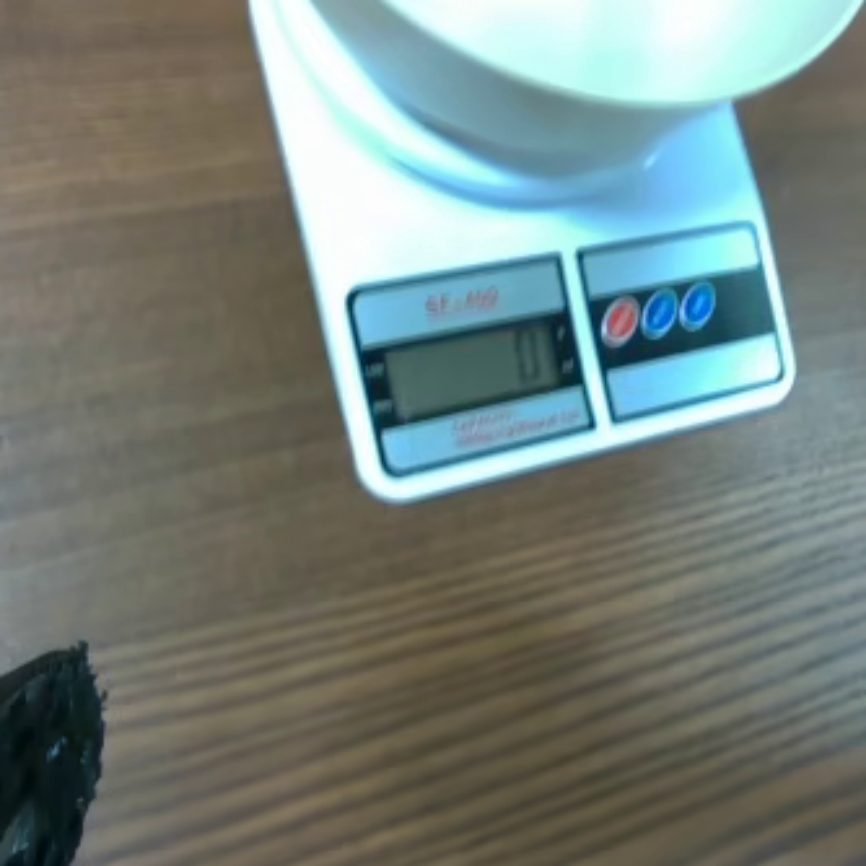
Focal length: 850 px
Roughly how long would you say the display is in mm? Around 51 millimeters
Measured side to side, is the display larger than 10 millimeters? Reply YES or NO. YES
Can you measure the display at pixel <452, 374> to the scale at pixel <550, 309> in mm? Around 37 millimeters
